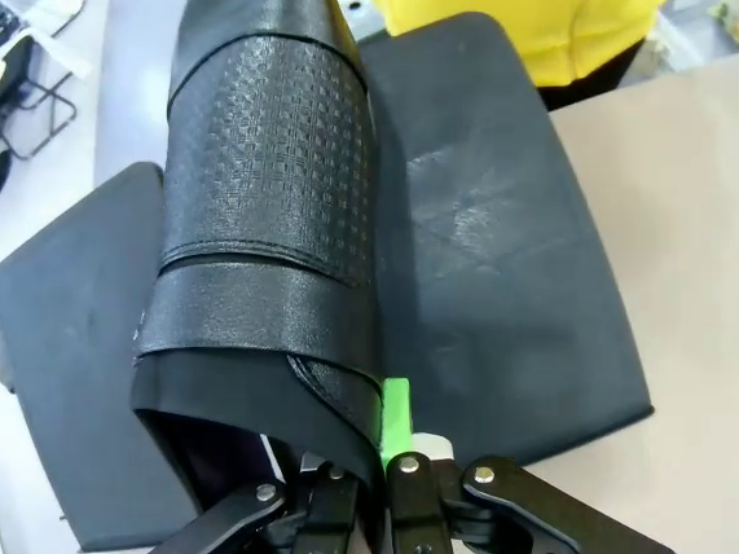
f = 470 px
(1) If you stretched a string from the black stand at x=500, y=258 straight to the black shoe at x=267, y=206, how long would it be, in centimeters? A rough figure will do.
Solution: 16 cm
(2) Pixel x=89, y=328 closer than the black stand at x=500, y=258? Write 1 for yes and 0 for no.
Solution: 0
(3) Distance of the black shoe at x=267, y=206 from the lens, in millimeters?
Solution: 108 mm
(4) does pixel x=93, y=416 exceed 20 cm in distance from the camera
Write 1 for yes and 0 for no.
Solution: 1
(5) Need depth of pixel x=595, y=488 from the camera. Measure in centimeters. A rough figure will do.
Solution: 27 cm
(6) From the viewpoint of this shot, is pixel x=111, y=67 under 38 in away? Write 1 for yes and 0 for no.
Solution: 0
